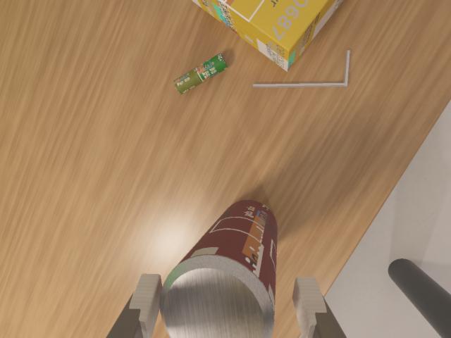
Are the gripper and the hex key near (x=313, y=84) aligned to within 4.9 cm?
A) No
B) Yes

A) No

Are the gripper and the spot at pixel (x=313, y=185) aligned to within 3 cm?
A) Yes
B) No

B) No

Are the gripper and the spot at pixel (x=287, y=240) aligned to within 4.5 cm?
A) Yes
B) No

B) No

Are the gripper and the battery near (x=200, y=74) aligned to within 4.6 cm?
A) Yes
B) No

B) No

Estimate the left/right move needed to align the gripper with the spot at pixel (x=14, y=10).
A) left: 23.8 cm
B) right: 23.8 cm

A) left: 23.8 cm

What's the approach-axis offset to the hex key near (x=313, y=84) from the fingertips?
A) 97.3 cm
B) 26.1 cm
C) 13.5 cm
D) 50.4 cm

C) 13.5 cm

